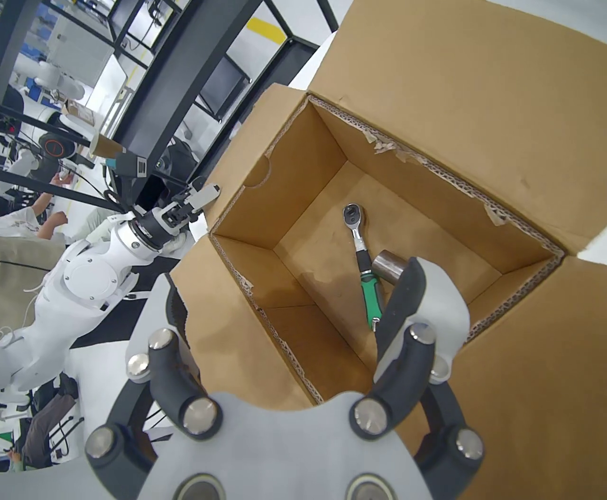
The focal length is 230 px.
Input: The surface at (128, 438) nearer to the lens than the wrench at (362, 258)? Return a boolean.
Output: true
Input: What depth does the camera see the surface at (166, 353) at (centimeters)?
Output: 7.3
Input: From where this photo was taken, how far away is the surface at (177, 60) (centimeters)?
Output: 60.9
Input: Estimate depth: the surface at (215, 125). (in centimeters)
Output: 162.5
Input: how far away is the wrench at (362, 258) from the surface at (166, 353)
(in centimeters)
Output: 31.2
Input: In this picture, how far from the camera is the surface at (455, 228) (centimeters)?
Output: 27.2
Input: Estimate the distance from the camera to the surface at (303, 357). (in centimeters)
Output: 25.9
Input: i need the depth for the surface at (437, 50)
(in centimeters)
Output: 17.9
